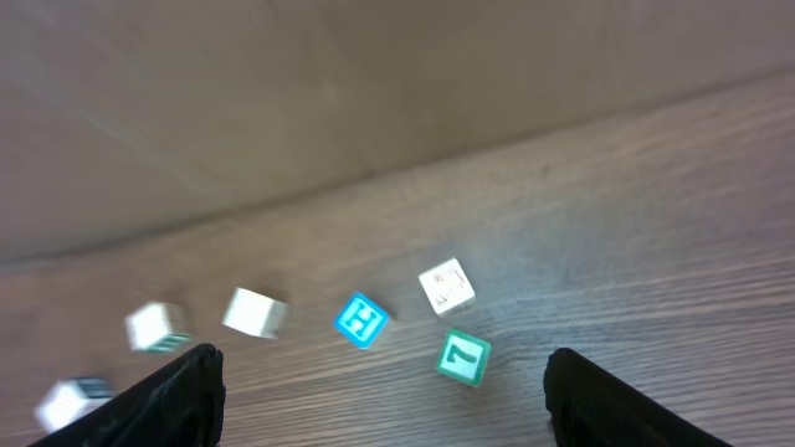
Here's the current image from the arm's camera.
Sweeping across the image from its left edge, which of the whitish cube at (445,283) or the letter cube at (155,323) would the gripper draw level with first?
the letter cube
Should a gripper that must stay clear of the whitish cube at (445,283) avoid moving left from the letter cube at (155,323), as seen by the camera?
no
